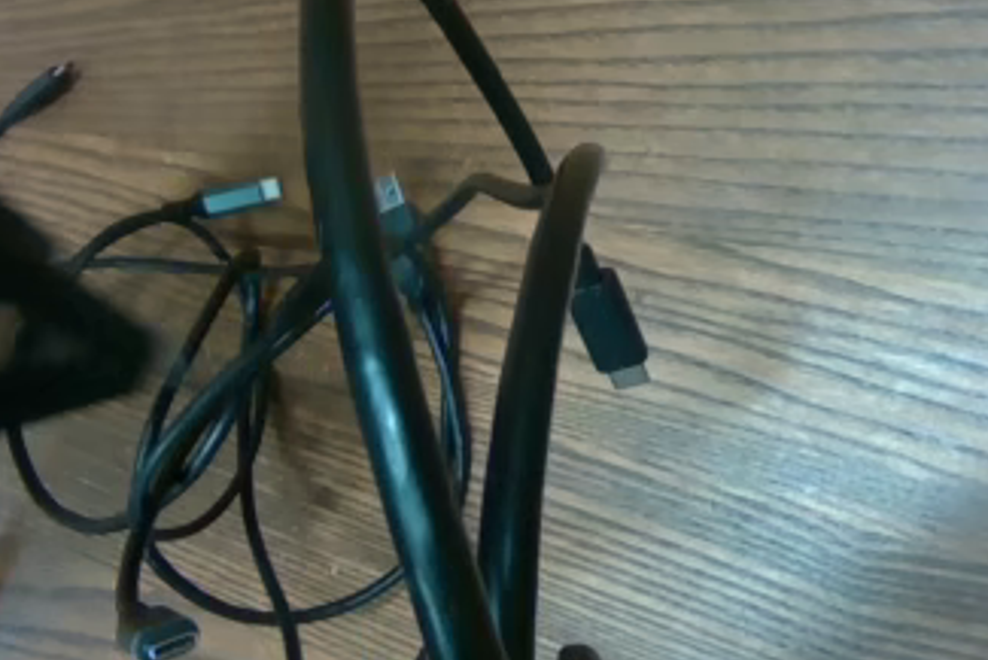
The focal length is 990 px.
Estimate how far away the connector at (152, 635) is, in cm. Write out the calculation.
True size ≈ 2.6 cm
Edge pixels: (120, 635), (196, 635)
Size in pixels = 196 - 120 = 76 px
Depth = focal length · true size / size in pixels = 990 · 2.6 / 76 = 33.9 cm
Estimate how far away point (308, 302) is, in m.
0.342
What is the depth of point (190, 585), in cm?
35.9
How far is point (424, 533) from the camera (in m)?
0.074
